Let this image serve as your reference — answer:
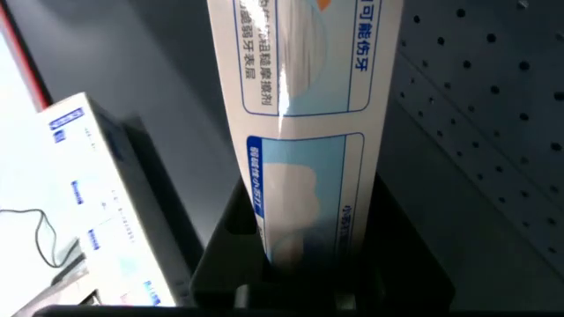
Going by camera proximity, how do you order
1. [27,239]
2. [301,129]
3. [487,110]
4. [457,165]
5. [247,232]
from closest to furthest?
[301,129]
[247,232]
[487,110]
[457,165]
[27,239]

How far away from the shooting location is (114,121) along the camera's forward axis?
270 millimetres

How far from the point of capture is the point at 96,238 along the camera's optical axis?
7.89 inches

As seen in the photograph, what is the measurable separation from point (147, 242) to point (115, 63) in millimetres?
215

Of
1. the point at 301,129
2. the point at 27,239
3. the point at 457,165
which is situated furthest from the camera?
the point at 27,239

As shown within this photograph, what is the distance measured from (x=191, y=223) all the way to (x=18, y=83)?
25.3cm

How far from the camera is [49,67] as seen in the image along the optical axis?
309mm

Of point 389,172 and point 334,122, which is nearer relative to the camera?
point 334,122

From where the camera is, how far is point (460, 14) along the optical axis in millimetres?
191

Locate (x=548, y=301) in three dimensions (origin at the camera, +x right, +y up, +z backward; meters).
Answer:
(0.210, -0.112, -0.225)

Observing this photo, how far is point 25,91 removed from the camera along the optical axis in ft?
0.988

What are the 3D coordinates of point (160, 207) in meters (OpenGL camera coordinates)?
(-0.108, -0.044, -0.259)

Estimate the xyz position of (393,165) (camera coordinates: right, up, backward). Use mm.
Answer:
(105, -6, -267)

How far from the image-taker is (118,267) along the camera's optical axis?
0.633 feet

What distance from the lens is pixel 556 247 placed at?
0.221 metres

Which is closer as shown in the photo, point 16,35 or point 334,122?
point 334,122

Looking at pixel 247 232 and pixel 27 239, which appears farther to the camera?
pixel 27 239

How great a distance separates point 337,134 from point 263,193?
22 millimetres

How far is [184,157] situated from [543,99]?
10.79 inches

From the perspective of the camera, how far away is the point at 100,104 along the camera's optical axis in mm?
294

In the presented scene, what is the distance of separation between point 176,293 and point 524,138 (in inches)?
10.28

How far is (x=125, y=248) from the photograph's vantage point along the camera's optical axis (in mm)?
196

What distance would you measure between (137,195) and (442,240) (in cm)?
25.4
